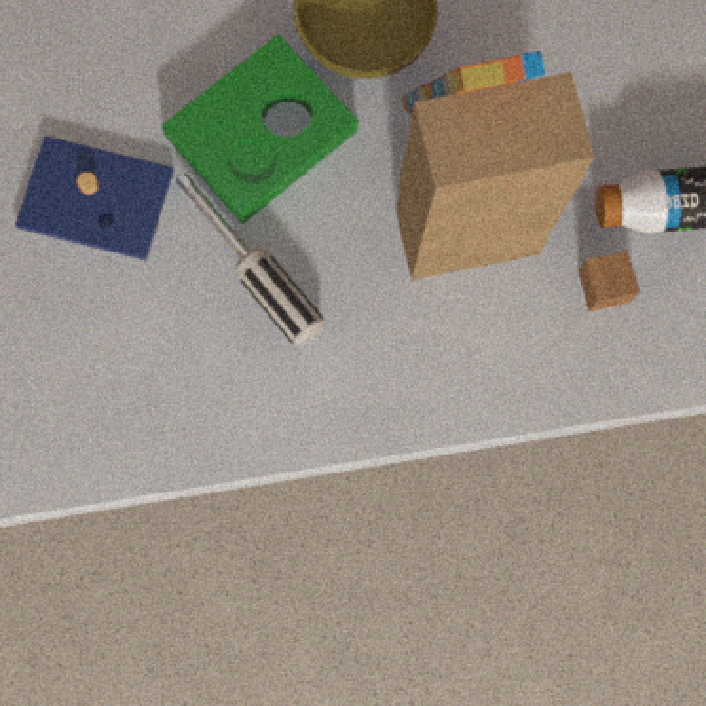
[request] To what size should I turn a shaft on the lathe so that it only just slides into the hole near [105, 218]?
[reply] 1.2 centimeters
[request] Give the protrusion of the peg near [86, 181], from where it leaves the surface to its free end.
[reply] 1.0 centimeters
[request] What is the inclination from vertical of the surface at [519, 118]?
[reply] 90°
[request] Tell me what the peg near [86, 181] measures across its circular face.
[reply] 1.3 centimeters
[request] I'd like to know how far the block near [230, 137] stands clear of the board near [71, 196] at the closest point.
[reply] 1.1 centimeters
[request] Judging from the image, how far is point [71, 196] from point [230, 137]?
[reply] 12.1 centimeters
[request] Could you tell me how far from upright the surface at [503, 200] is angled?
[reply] 0°
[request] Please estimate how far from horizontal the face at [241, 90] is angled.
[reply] 0°
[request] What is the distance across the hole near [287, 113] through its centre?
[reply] 3.6 centimeters
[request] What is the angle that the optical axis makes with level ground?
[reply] 78°
